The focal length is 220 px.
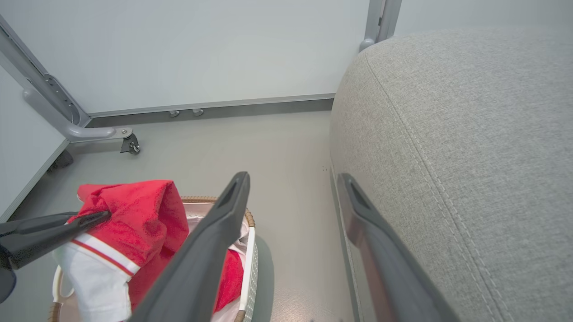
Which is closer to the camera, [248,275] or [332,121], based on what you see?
[248,275]

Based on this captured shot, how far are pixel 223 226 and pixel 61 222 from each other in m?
0.229

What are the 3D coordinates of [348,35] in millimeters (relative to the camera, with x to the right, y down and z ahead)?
(161, -328, 575)

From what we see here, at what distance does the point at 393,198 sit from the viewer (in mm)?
208

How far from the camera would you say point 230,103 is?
72.6 cm

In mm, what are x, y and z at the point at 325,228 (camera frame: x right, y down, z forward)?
(85, 150, 491)

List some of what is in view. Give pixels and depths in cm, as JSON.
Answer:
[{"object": "caster", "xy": [130, 145], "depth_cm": 66.6}, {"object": "lifted clothing", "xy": [141, 216], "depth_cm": 23.1}]

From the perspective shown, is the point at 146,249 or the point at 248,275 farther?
the point at 248,275

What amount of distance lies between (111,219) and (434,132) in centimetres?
33.1

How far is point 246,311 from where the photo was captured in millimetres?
278

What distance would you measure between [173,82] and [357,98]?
59.0 centimetres

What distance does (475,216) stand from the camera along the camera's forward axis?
6.02 inches

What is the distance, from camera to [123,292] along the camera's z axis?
0.213m

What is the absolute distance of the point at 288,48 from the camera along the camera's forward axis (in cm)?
59.7

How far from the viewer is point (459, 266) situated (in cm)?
14.7

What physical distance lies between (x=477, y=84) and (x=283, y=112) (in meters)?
0.605

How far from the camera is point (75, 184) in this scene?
2.114 feet

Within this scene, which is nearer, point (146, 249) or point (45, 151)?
point (146, 249)
